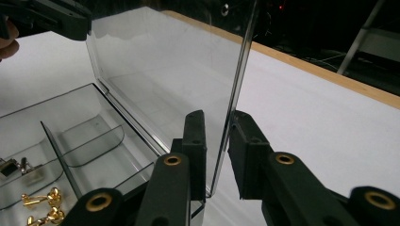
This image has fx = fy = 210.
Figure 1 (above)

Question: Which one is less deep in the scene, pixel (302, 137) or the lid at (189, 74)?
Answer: the lid at (189, 74)

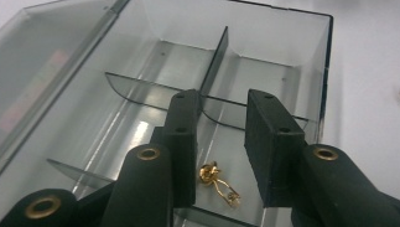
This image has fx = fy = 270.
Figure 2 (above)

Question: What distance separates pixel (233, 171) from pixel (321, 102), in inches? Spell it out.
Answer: two inches

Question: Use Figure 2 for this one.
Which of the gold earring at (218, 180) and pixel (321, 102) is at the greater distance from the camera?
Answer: the gold earring at (218, 180)

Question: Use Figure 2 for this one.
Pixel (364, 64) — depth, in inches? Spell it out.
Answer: seven inches

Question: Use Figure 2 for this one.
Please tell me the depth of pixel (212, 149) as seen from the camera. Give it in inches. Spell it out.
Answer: six inches

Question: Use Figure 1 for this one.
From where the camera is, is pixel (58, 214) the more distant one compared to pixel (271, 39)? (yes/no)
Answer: no

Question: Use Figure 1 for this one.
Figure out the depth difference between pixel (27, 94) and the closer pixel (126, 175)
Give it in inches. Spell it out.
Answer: three inches

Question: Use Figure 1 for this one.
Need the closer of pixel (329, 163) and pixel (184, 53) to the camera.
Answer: pixel (184, 53)

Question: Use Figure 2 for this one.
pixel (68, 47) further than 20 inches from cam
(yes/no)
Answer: no

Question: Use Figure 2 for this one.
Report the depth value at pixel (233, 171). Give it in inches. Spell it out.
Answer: six inches

